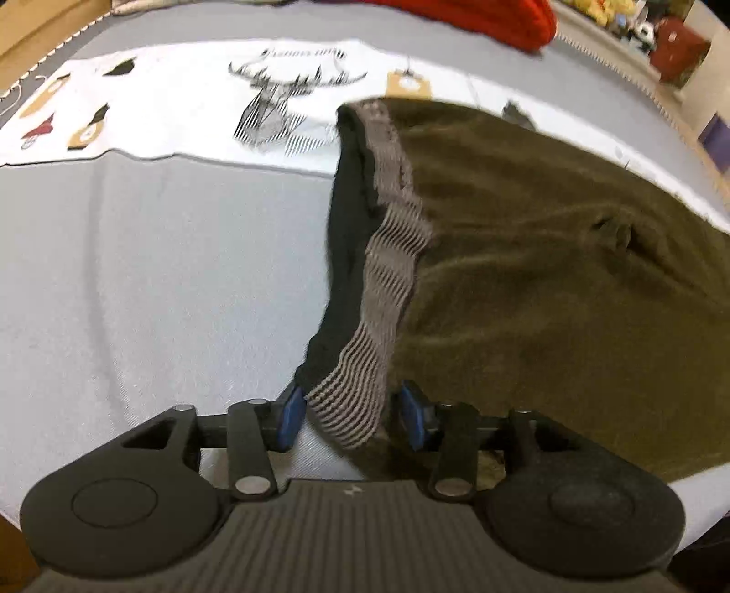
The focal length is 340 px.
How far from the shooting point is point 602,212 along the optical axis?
0.832 ft

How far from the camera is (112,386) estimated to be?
0.561 ft

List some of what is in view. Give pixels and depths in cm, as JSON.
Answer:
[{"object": "grey bed sheet", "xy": [137, 273], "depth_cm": 20.5}]

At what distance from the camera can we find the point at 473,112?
1.068 feet

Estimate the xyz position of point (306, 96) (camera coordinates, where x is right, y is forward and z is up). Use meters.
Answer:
(-0.054, 0.320, 0.230)

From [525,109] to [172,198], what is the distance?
0.48 meters

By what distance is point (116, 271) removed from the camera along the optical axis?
20.2cm

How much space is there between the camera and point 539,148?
327mm

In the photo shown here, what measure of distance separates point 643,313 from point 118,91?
2.108 ft

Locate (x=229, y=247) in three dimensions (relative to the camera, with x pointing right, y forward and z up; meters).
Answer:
(-0.089, 0.225, 0.041)

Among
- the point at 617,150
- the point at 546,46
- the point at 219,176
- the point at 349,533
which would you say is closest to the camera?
the point at 349,533

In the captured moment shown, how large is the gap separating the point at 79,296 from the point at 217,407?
0.458ft

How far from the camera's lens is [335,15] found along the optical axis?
472mm

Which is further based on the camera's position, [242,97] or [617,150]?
[617,150]

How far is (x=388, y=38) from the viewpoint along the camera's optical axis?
17.33 inches

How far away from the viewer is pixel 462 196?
0.26m

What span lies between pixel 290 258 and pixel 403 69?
1.150 feet

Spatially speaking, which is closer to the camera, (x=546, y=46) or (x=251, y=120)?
(x=251, y=120)
